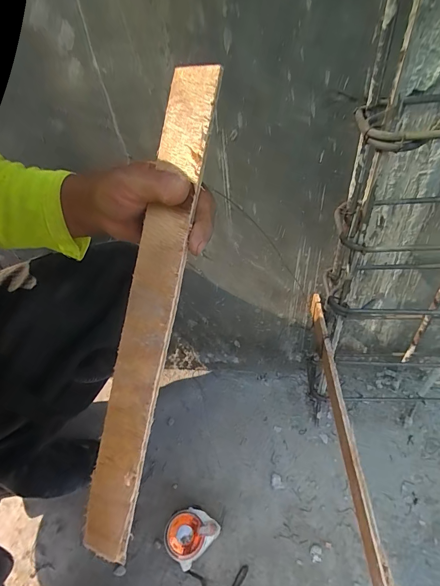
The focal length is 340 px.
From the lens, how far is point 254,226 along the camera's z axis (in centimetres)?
48.2

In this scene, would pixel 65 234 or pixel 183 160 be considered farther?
pixel 65 234

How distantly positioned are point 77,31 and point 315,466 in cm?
69.6

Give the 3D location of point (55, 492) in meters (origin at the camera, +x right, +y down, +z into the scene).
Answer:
(-0.268, 0.327, 0.550)

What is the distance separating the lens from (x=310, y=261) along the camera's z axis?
20.57 inches

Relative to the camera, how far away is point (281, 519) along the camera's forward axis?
535 mm

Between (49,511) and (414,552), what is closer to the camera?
(414,552)

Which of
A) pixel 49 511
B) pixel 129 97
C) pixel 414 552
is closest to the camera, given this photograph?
pixel 129 97

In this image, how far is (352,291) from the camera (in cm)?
55.6

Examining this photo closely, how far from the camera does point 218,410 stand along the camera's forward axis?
2.235 feet

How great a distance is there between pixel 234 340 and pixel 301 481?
0.271 meters

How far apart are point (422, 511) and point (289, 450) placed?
0.711 feet

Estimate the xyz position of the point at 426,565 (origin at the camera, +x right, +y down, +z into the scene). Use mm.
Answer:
(294, 388, 479)

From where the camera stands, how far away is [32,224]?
319 millimetres

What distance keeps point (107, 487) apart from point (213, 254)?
347 millimetres

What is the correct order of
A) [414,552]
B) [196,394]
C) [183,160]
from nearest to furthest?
1. [183,160]
2. [414,552]
3. [196,394]

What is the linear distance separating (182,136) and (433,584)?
2.129 ft

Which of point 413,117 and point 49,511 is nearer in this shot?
point 413,117

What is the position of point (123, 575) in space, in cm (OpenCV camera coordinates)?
(-14.2, 41.7, 49.6)

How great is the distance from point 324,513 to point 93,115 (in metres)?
0.659

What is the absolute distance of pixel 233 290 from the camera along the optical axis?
0.573 m

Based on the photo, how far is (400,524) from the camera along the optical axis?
1.699 ft

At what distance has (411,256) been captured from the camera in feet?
1.598
